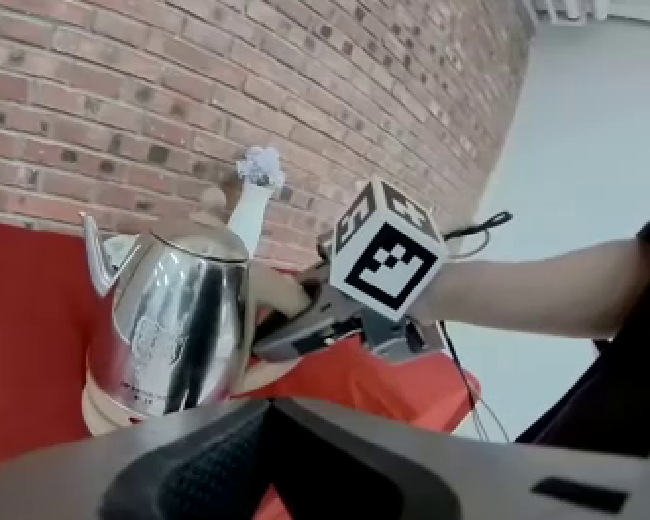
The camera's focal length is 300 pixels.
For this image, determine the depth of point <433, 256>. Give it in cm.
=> roughly 21.2 cm
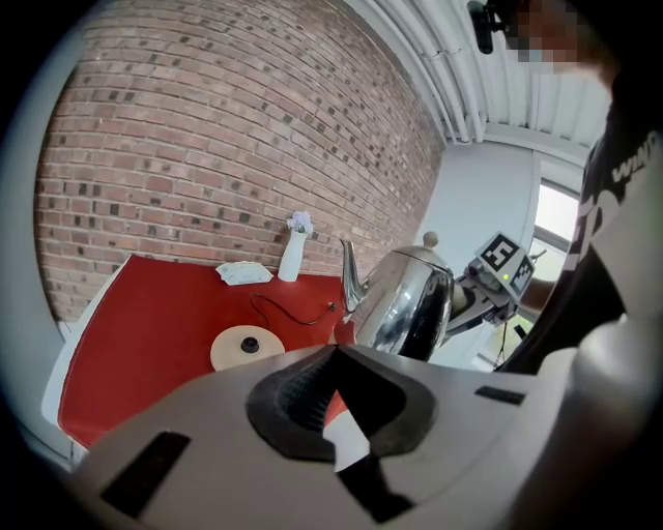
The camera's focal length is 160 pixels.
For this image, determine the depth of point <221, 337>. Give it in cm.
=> roughly 28.0 cm
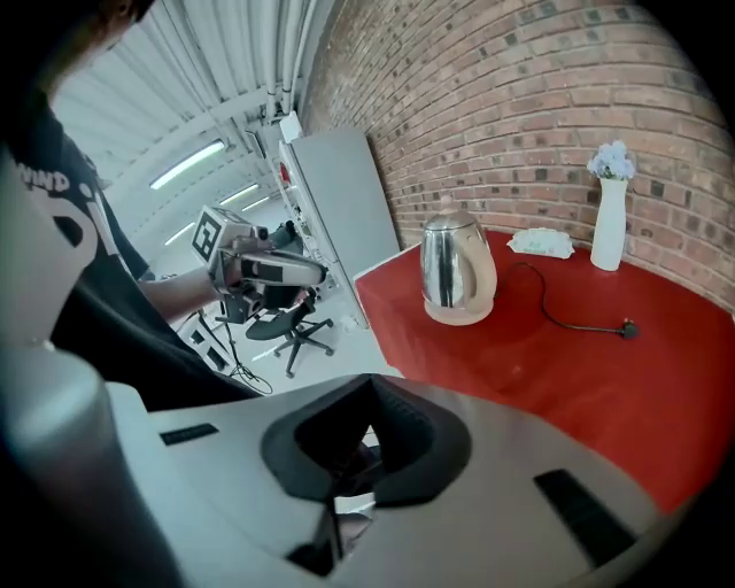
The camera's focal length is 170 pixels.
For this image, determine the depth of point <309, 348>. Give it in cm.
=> roughly 153.3 cm
